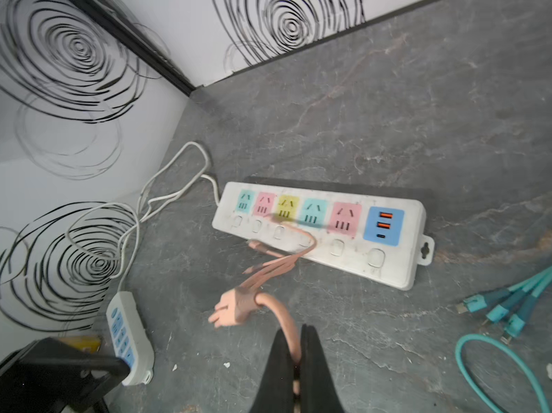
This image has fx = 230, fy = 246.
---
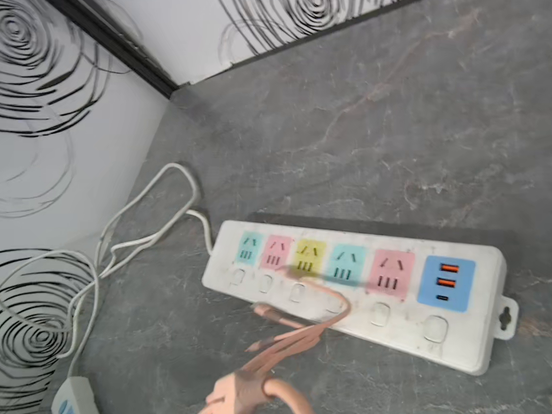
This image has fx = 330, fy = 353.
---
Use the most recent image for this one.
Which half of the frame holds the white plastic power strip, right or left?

right

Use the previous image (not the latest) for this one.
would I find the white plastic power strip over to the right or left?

right

